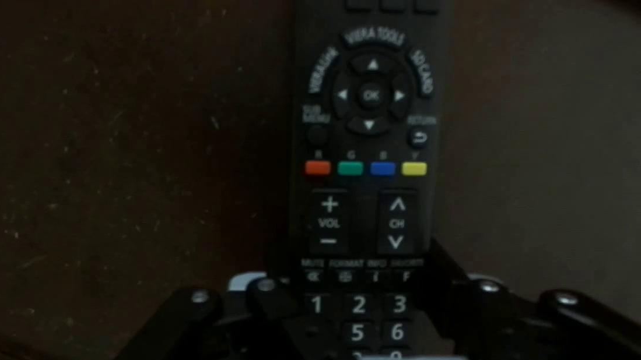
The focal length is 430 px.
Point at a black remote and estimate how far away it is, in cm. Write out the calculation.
Pixel: (370, 41)
Edges: (290, 174), (434, 178)
Size in the image = √((434 − 290)² + (178 − 174)²) = 144 px
Physical size ≈ 4.8 cm
Depth = focal length × physical size ÷ size in the image = 430 × 4.8 ÷ 144 = 14.3 cm
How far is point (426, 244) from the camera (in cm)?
14.8
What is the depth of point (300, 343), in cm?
9.1
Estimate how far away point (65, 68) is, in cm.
16.8
